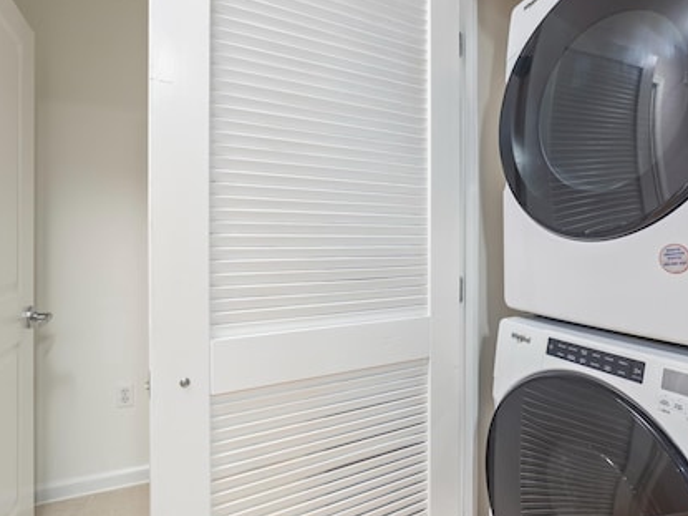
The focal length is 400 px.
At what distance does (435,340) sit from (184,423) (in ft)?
2.30

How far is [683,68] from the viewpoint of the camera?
23.8 inches

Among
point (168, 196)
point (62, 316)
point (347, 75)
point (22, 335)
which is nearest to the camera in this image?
point (168, 196)

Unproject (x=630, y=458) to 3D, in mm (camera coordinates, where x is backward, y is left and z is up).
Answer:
(-680, -524, -364)

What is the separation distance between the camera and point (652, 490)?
2.11 ft

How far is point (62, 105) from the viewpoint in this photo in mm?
2080

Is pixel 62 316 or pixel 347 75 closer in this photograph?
pixel 347 75

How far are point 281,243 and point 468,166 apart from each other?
662 millimetres

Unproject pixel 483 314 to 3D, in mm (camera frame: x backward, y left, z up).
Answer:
(-1331, -484, -191)

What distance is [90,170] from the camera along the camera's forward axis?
2.12 meters

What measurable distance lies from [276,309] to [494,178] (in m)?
0.86

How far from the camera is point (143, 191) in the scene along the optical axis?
7.14 ft

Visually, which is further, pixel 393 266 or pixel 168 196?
pixel 393 266

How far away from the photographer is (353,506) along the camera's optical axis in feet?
3.71

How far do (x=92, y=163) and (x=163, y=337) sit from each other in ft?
5.21

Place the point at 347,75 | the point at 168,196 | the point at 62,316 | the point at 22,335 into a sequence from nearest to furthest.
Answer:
the point at 168,196, the point at 347,75, the point at 22,335, the point at 62,316

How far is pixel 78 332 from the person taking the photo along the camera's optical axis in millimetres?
2130

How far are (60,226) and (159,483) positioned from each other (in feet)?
5.33

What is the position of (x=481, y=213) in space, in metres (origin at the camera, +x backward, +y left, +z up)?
(-1.32, -0.48, 0.15)

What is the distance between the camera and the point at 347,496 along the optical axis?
3.68 feet

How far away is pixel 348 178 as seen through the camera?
1116 millimetres

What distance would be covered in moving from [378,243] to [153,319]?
588 mm

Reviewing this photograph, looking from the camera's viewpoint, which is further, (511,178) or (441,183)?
(441,183)
